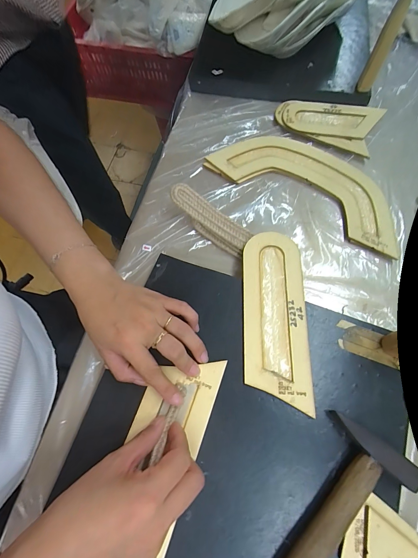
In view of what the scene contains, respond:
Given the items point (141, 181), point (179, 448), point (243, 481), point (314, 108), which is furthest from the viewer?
point (141, 181)

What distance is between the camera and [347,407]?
27.9cm

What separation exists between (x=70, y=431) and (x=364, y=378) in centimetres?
31.7

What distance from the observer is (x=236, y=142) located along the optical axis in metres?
0.430

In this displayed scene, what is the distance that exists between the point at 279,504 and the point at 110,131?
1.513 metres

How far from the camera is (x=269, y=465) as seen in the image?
0.861ft

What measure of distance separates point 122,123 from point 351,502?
146.3 cm

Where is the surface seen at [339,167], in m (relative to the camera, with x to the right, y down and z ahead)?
(0.192, -0.165, 0.407)

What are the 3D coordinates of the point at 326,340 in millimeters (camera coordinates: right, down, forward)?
(129, 68, 303)

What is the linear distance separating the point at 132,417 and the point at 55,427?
0.295 ft

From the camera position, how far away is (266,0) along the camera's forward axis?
36.7 cm

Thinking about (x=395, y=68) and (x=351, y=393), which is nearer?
(x=351, y=393)

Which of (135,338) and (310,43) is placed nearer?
(135,338)

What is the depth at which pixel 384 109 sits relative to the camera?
1.472 ft

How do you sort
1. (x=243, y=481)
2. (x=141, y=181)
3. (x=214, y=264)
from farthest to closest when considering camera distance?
(x=141, y=181), (x=214, y=264), (x=243, y=481)

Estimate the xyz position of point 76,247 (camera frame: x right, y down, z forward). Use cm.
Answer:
(-14.0, -3.4, 29.1)

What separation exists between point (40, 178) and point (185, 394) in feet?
0.896

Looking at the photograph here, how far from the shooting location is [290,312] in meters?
0.312

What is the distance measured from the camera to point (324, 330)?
307 millimetres

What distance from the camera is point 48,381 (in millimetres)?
298

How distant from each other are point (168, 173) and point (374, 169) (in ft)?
1.012

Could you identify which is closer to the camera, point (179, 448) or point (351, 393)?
point (179, 448)

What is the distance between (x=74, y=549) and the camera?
0.606 feet
